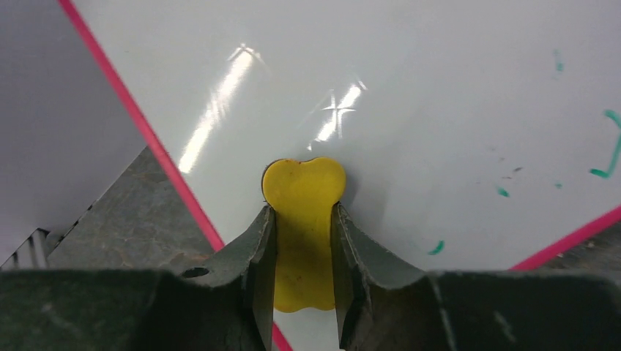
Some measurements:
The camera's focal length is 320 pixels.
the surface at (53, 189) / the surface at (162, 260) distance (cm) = 30.3
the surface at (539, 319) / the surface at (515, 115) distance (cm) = 15.4
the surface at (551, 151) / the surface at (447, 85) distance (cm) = 6.1
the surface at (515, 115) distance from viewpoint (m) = 0.156
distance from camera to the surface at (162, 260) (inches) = 12.7
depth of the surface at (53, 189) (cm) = 48.6
